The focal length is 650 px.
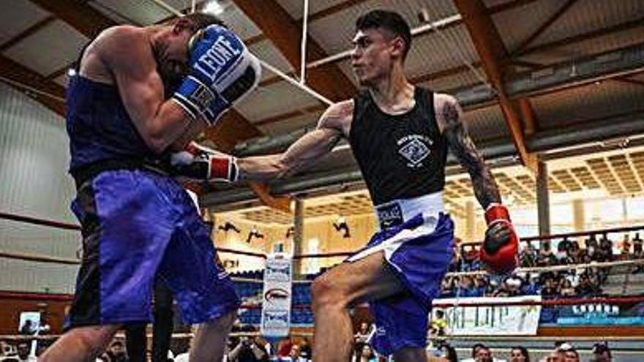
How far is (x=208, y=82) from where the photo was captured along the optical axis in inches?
65.5

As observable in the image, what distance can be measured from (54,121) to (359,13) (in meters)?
7.69

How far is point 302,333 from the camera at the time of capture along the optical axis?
9680mm

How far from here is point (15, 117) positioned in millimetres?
13148

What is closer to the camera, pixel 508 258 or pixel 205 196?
pixel 508 258

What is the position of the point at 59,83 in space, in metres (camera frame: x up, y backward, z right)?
(1.97, -13.10, -5.30)

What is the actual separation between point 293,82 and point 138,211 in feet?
23.1

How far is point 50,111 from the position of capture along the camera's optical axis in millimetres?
13852

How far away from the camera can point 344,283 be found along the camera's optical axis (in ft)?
5.97

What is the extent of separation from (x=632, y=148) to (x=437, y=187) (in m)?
11.1

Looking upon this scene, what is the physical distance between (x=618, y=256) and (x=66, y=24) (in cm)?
979

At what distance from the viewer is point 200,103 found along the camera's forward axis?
64.2 inches

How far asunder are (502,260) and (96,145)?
119 cm

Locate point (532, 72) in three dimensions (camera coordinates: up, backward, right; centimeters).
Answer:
(165, -988, 320)

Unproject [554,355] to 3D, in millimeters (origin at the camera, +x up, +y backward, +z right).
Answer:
(-1474, -5469, 1958)

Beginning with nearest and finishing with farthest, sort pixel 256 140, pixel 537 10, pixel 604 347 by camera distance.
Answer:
pixel 604 347 < pixel 537 10 < pixel 256 140

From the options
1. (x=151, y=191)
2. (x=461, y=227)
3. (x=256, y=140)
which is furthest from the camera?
(x=461, y=227)

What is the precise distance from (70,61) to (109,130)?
1144 cm

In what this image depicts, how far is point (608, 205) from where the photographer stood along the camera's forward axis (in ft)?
58.7

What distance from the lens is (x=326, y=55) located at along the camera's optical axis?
10812 millimetres

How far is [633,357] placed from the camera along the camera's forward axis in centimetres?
754

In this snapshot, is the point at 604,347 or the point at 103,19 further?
the point at 103,19

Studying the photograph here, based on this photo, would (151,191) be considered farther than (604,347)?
No
